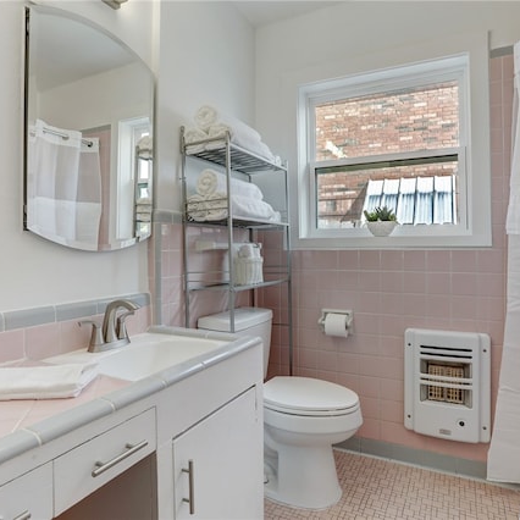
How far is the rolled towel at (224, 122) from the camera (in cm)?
166.8
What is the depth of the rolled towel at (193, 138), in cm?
169.1
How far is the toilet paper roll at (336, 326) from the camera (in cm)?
201.6
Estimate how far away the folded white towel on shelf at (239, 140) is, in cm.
171.6
